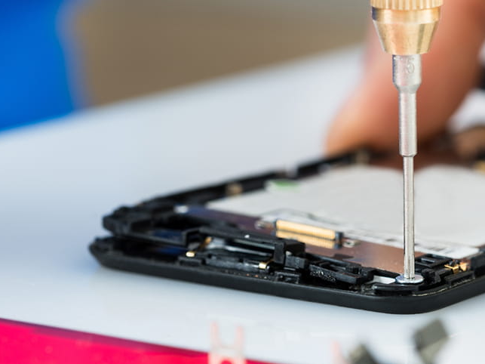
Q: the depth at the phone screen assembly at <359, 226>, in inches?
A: About 10.8 in from the camera.
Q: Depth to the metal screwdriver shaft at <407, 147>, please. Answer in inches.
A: I'd estimate 9.4 in.
